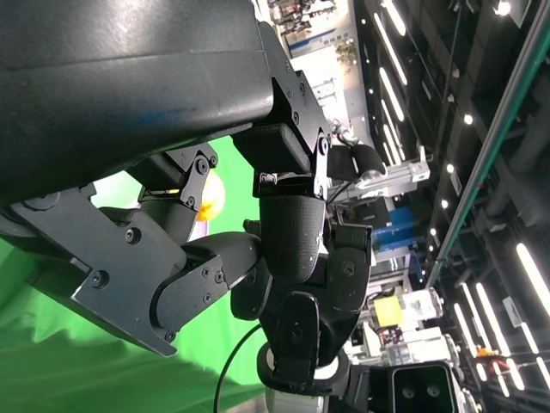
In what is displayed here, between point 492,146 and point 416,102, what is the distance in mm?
1802

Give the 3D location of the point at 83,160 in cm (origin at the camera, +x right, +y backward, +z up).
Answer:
(-4.0, -6.9, 1.0)

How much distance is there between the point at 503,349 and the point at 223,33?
634.1 centimetres

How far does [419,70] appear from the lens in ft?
18.02

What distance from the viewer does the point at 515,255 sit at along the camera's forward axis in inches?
187.88

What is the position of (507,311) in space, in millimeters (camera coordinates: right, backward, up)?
(3347, -4919, -1526)

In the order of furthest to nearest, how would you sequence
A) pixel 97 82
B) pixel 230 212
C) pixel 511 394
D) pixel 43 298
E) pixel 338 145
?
pixel 511 394 → pixel 338 145 → pixel 230 212 → pixel 43 298 → pixel 97 82

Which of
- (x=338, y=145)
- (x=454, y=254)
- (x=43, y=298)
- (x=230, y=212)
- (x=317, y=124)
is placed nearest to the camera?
(x=317, y=124)

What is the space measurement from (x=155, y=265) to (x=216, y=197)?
29.9cm

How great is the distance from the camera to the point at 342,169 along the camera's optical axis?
7.270 ft

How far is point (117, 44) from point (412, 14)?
6144mm

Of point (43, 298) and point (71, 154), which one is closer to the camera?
point (71, 154)

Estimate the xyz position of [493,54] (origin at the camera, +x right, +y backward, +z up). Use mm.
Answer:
(2395, -3745, 1717)

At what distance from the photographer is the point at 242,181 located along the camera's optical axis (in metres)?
0.75

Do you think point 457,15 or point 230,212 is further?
point 457,15

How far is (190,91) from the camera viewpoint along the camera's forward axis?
0.08 meters

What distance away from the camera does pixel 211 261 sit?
0.12 meters

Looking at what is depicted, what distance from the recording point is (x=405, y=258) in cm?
613.5

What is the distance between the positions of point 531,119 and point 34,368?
4.66 metres

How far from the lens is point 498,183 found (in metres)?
4.70

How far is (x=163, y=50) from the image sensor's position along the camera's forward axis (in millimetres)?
74

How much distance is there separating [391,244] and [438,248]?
813 millimetres

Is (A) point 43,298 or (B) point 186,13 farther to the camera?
(A) point 43,298
